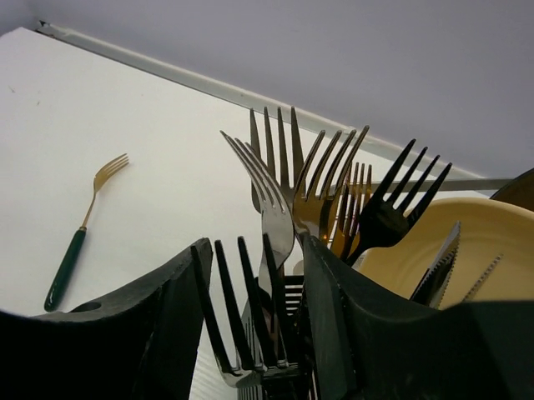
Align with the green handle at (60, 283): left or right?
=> Left.
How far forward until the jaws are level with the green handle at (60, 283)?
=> Around 61 millimetres.
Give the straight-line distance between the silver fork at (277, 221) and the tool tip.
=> Around 16 millimetres.
